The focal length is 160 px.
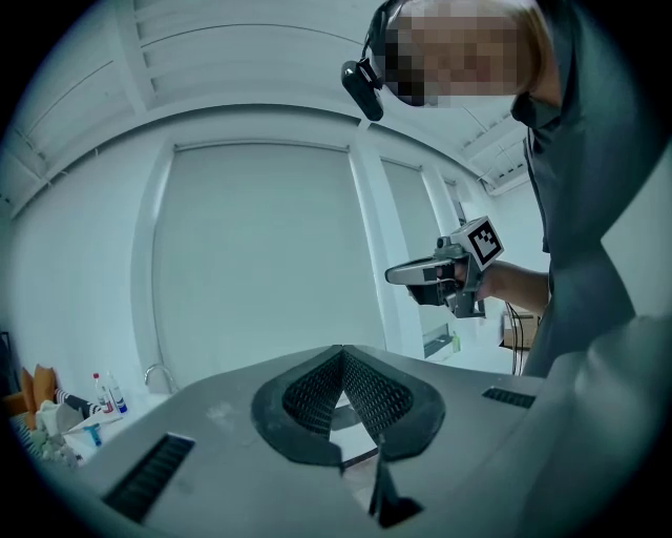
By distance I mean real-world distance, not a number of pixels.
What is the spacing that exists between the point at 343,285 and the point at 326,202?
62.0cm

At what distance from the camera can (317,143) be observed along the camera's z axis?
113.3cm

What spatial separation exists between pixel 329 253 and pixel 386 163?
45.13 inches

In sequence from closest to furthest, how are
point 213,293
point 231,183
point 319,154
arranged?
point 213,293
point 231,183
point 319,154

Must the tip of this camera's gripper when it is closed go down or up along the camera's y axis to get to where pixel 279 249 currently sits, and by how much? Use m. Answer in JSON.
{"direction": "up", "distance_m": 0.183}

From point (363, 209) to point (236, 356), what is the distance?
1.34 metres

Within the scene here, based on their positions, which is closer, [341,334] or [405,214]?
[341,334]

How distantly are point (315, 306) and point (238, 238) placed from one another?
2.124 ft

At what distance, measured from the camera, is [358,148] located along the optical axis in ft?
3.68

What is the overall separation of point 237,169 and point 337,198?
0.77m

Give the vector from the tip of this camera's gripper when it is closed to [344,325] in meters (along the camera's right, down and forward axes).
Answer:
(0.041, 0.324, 0.942)

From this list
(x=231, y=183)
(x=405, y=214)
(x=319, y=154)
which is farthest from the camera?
(x=405, y=214)

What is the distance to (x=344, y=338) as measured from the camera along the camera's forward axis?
1.04 metres

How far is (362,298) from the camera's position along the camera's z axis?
112.4 centimetres

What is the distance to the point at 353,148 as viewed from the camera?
46.53 inches

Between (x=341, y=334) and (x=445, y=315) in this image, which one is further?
(x=445, y=315)

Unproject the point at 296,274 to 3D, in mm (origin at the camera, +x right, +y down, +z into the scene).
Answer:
(-259, 29, 983)

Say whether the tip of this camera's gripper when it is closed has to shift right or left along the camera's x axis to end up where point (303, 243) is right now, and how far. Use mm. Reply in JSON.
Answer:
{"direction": "left", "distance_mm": 230}

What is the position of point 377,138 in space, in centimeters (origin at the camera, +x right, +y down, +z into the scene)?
(36.2, -120.2, 118.2)

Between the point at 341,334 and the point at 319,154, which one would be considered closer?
the point at 341,334

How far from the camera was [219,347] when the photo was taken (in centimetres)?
75.7

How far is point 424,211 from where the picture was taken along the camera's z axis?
4.841ft

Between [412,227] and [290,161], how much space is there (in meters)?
1.19

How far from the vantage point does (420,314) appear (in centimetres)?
131.3

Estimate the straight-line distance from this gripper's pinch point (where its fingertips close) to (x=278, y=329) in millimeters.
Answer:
921

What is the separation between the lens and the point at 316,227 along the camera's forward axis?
3.511ft

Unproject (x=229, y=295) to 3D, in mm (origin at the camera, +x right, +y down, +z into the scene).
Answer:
(-634, 151, 823)
